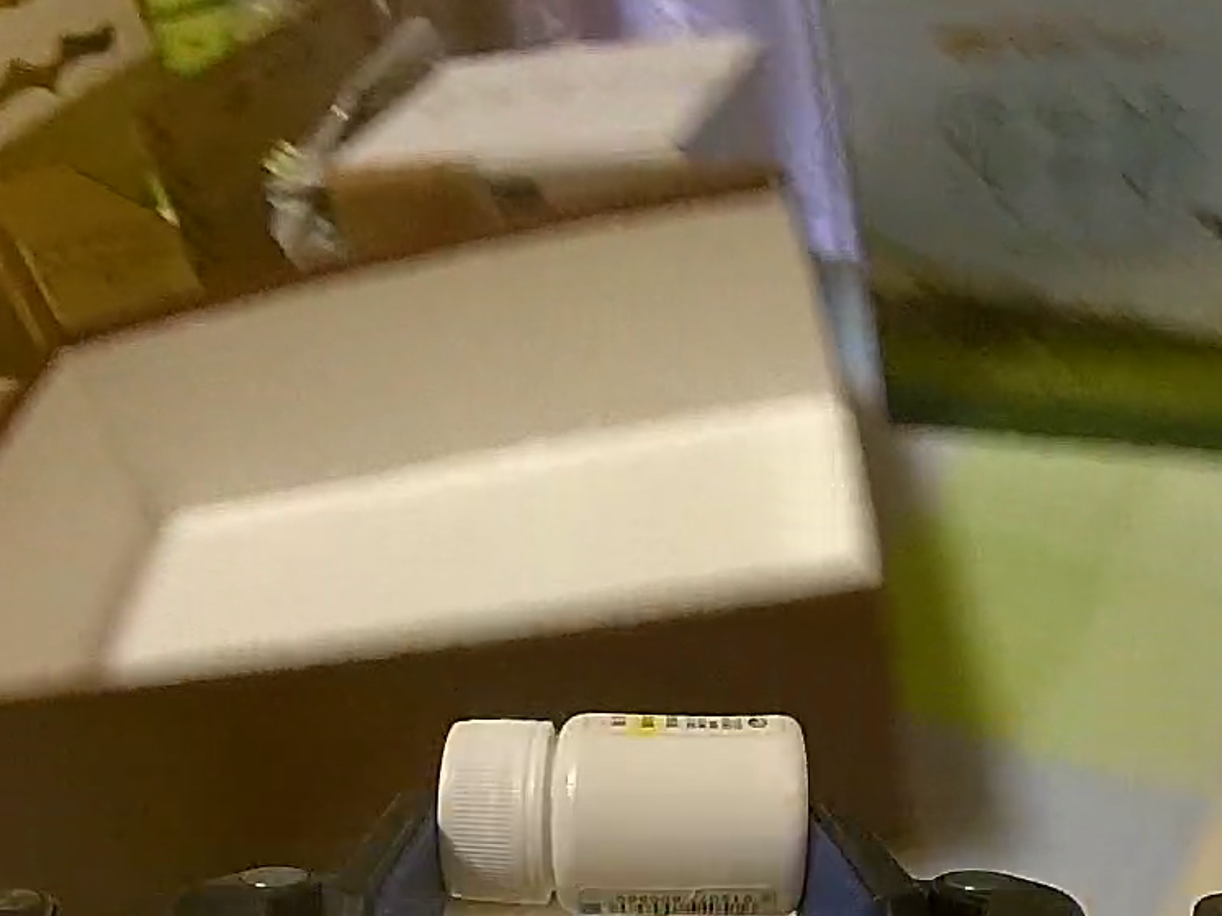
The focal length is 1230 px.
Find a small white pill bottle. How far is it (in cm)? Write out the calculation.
Position in the image: (602, 817)
Endpoints: (439, 816), (807, 816)
Span in pixels = 807 - 439 = 368 px
Physical span ≈ 4.1 cm
Distance from the camera = focal length × physical span / span in pixels = 1230 × 4.1 / 368 = 13.7 cm
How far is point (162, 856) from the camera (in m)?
0.357
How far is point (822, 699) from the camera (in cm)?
30.3
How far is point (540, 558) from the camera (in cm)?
49.8
